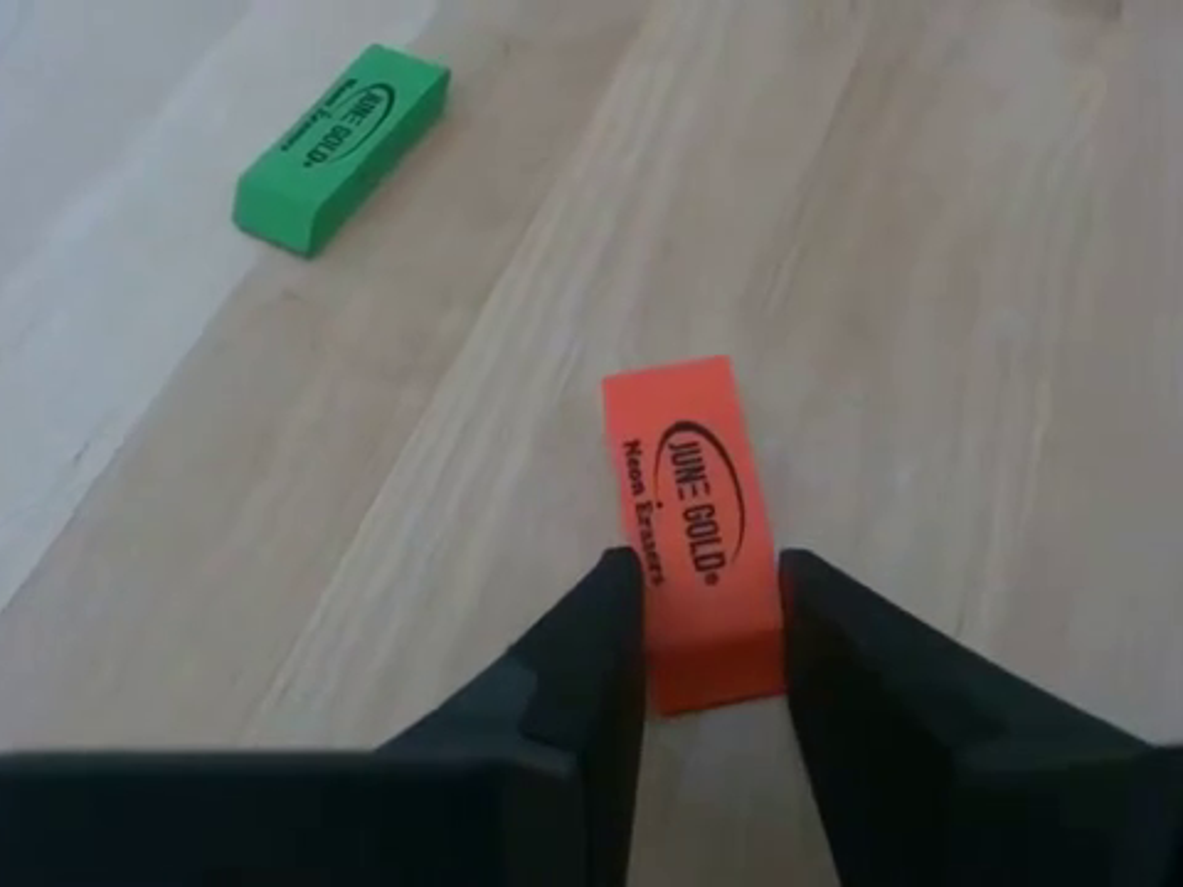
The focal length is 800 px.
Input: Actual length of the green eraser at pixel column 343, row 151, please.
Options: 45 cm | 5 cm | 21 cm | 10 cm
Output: 5 cm
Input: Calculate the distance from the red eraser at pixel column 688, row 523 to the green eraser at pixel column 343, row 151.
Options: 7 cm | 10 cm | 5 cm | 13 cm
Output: 10 cm
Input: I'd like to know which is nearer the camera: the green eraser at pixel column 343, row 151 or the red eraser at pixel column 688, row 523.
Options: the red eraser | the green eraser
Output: the red eraser
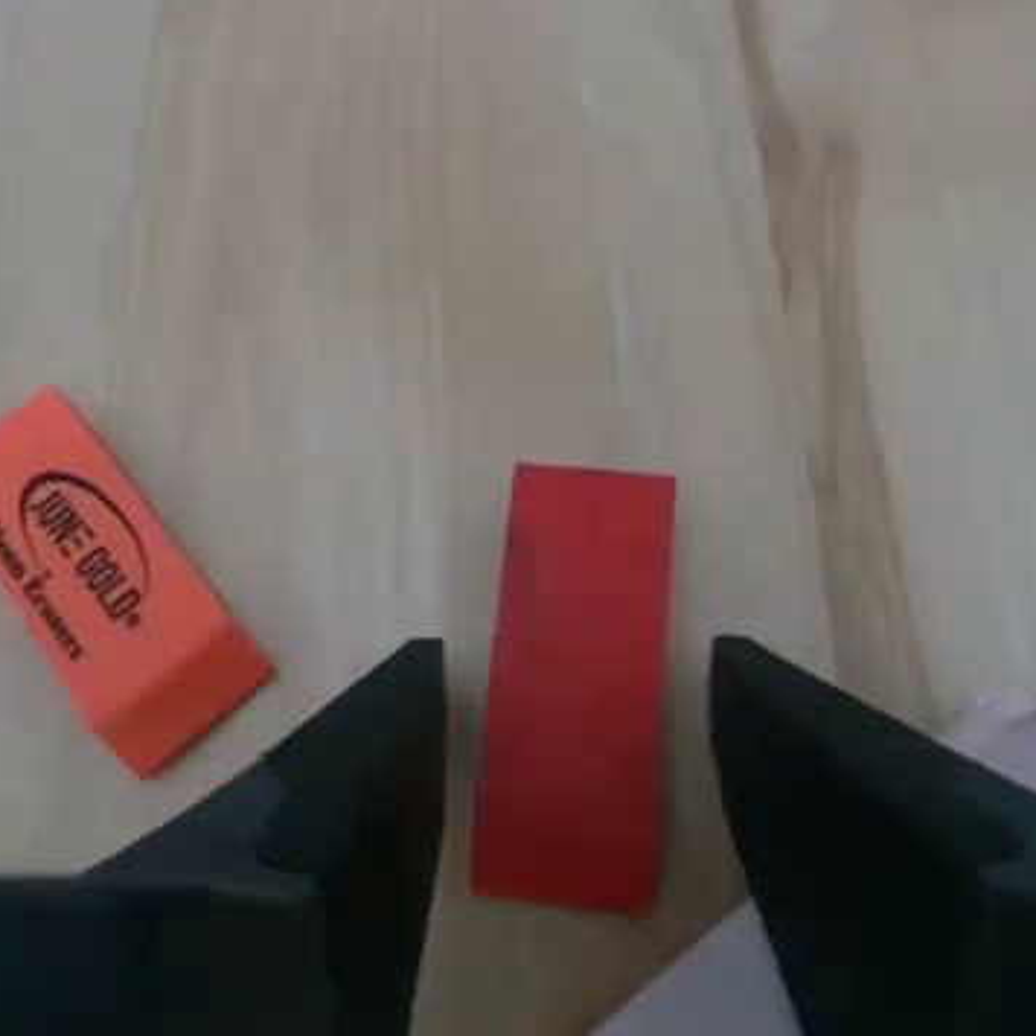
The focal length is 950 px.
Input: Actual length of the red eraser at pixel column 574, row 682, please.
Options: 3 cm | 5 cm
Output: 5 cm
